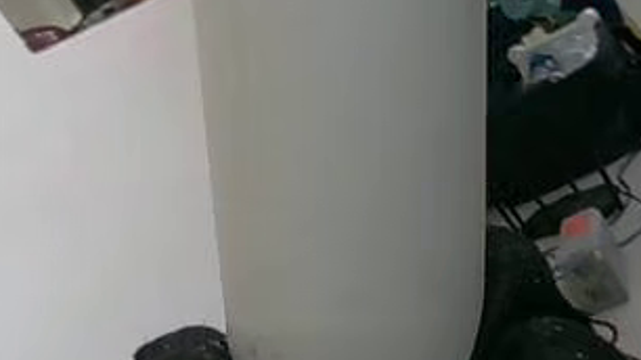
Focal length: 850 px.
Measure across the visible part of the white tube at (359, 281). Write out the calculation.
Real size ≈ 2.6 cm
Edges: (225, 284), (481, 279)
Size in pixels = √((481 - 225)² + (284 - 279)²) = 256 px
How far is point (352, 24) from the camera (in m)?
0.073
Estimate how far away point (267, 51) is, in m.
0.076
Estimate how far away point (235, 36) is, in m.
0.077
